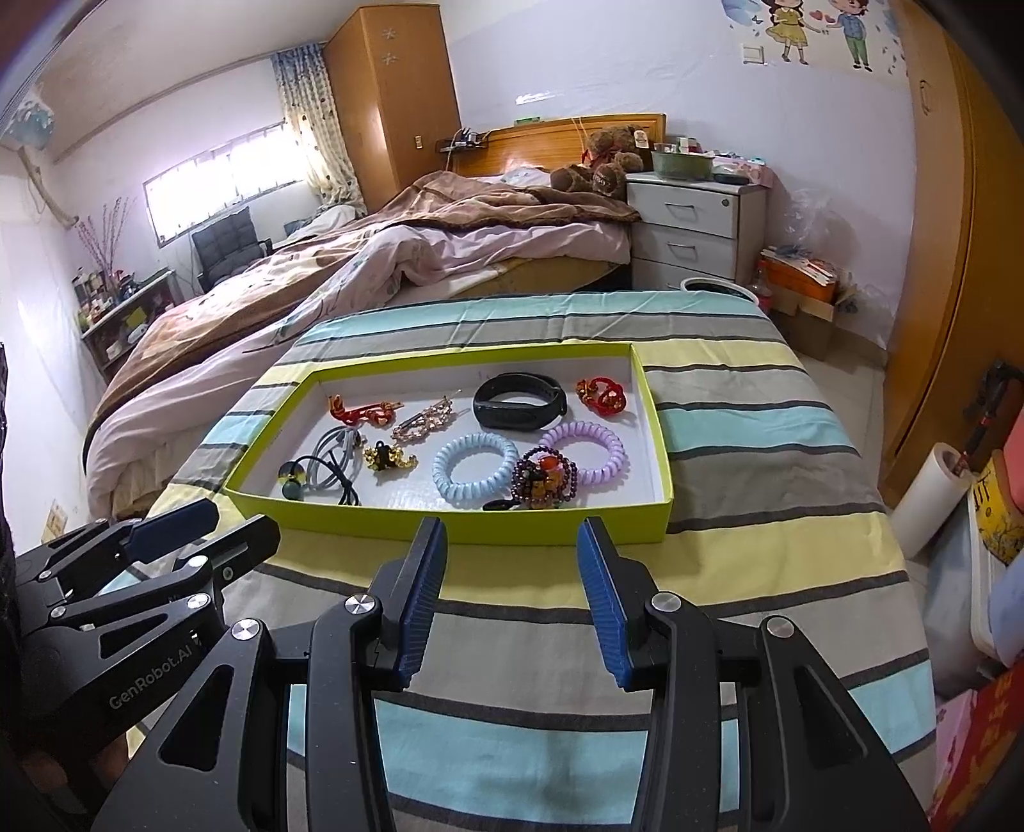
Operator: For the black wristband and the striped cloth, whose distance to the camera is larger?
Robot: My answer is the black wristband.
Operator: From the camera, how far is the nightstand @ (698, 229)? A rough figure will do.
Robot: About 101 cm from the camera.
Operator: Would you say the black wristband is wider than 4 cm?
Robot: Yes.
